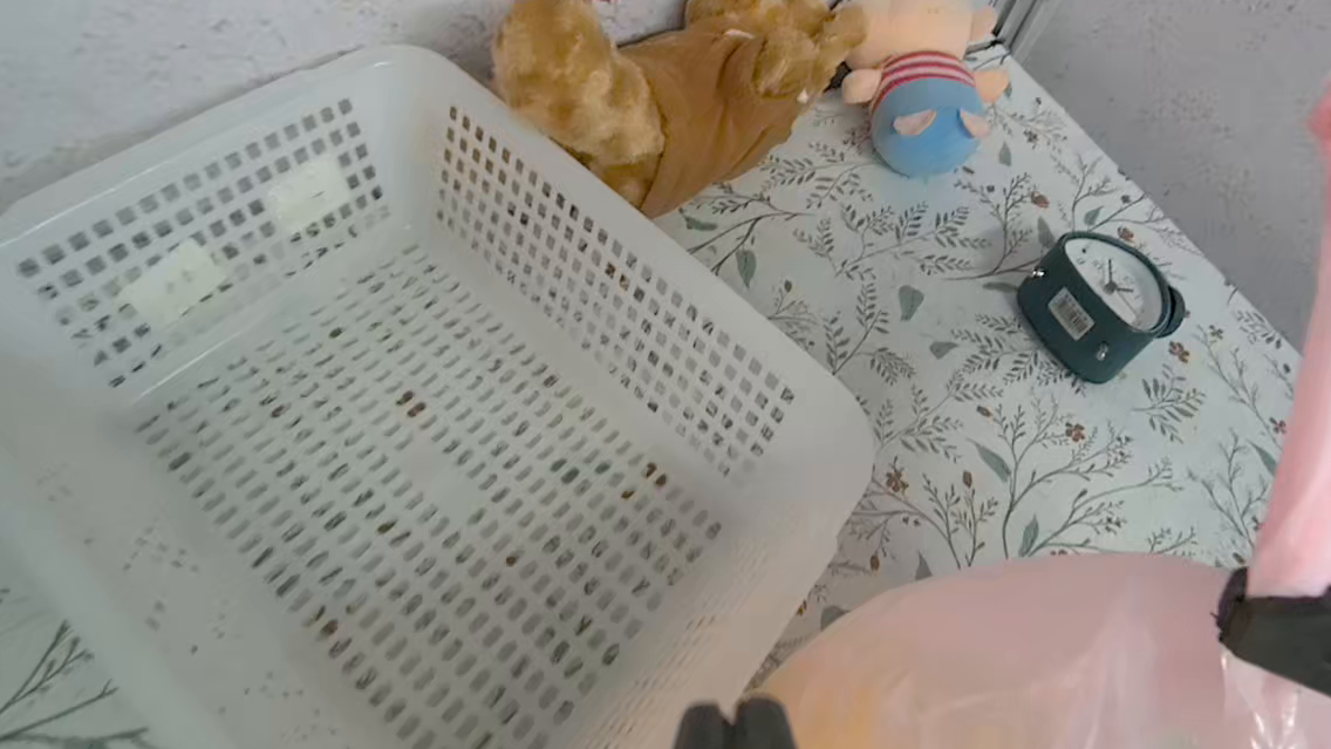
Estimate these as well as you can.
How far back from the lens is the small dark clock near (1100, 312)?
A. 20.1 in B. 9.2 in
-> A.
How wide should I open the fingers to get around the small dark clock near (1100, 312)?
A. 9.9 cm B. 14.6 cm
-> A.
